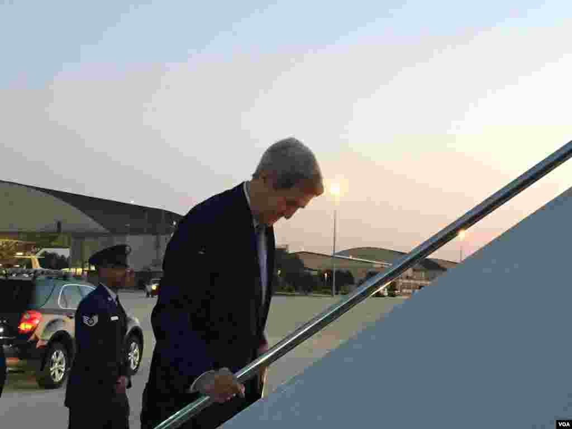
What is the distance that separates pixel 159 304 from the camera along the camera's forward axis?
2.21 meters

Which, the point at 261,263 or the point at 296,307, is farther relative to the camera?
the point at 296,307

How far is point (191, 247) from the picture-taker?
2225mm

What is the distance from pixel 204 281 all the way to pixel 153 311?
0.58 feet

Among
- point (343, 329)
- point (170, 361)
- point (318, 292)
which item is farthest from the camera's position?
point (318, 292)

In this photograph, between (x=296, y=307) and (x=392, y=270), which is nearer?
(x=392, y=270)

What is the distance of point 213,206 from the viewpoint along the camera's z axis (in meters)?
2.29

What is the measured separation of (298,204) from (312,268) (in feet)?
237

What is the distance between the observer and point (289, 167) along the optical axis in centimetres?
222

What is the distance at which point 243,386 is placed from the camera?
7.65ft

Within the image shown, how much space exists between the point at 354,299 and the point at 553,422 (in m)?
0.56

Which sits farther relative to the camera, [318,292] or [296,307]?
[318,292]

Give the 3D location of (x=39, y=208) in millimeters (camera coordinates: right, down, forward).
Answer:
(-19206, -458, 61125)

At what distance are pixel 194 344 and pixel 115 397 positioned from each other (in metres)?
2.14

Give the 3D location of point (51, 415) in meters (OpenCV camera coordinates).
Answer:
(-2.34, 2.01, 7.80)

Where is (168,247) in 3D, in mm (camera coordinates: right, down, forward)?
(-339, 96, 2260)

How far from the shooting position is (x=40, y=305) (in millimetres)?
9461

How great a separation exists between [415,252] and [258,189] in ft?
1.83

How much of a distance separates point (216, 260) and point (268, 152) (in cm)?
34

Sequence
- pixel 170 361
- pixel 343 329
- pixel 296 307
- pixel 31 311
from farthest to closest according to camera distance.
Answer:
pixel 296 307 > pixel 343 329 > pixel 31 311 > pixel 170 361

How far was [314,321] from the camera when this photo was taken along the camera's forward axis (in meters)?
1.97

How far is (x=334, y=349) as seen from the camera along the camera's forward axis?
1.84 meters

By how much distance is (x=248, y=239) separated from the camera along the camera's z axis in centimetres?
229
